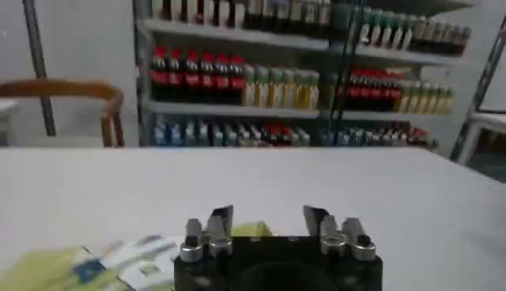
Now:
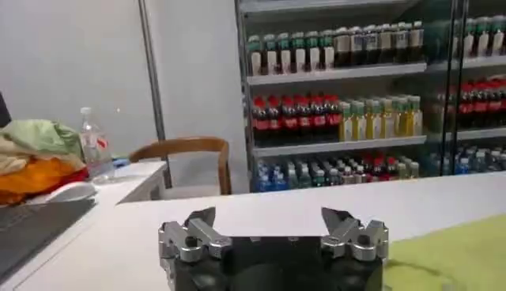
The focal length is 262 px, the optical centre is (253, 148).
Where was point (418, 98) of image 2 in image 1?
[317, 75]
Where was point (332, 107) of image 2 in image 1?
[237, 71]
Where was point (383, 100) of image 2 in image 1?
[287, 72]
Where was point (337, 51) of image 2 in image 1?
[249, 11]
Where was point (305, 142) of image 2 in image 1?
[206, 103]
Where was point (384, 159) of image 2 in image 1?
[281, 128]
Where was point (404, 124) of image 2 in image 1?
[302, 98]
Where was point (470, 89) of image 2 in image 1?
[359, 75]
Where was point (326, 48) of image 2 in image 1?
[237, 5]
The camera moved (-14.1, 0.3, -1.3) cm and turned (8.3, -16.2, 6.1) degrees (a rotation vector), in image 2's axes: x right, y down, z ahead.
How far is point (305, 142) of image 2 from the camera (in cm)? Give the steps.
Same point in image 1: (206, 103)
Lens distortion: small
Corrected for the turn = (206, 103) rotated by (-8.3, 16.2, -6.1) degrees = (278, 143)
Parallax in x = 278 − 305 = -27 px
Pixels from centre = 278 − 253 = 25 px
Depth = (focal length × move right − pixels from centre × move ahead) / parallax = (262 × (-14.1) − 25 × (-1.3)) / (-27) = (-3694.2 − (-32.5)) / (-27) = -3661.7 / (-27) = 135.6 cm
